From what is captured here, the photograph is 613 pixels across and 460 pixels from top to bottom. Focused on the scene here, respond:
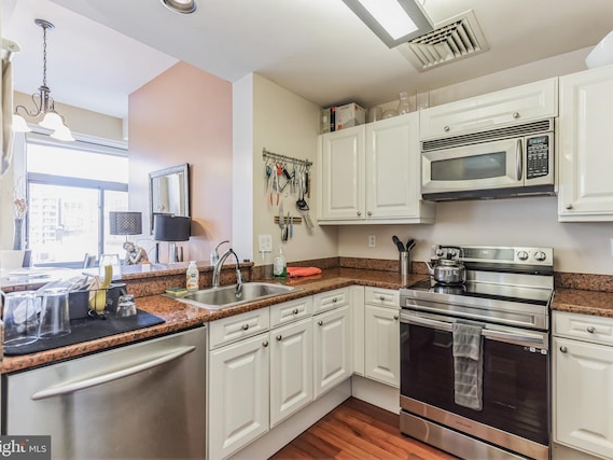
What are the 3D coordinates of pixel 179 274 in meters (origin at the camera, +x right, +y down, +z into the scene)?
(-0.76, 0.27, 1.93)

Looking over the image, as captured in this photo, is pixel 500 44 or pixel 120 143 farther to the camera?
pixel 120 143

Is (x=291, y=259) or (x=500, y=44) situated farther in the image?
(x=291, y=259)

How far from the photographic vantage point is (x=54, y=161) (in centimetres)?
418

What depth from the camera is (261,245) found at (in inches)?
91.3

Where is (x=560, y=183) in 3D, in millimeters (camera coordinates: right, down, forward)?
(1431, -259, 1701)

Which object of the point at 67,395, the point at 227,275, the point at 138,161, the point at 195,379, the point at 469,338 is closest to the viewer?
the point at 67,395

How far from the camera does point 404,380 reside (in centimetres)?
191

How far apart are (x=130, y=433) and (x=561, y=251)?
2.45m

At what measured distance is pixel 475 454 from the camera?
164cm

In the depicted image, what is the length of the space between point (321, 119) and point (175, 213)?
172 cm

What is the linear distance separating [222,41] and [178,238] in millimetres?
1673

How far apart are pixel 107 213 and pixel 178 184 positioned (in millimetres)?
2122

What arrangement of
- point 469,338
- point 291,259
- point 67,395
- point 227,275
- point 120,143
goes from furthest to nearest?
point 120,143, point 291,259, point 227,275, point 469,338, point 67,395

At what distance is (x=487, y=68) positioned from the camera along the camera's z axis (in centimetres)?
212

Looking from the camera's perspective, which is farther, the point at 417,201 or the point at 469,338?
the point at 417,201

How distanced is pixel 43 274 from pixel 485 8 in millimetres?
2821

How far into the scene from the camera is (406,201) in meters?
2.29

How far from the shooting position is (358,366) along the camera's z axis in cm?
221

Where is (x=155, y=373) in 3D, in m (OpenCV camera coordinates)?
(-0.56, 0.54, 1.21)

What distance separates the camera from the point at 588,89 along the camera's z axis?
1608 millimetres

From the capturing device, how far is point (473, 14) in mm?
1573

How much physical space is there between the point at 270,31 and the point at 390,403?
2494 mm
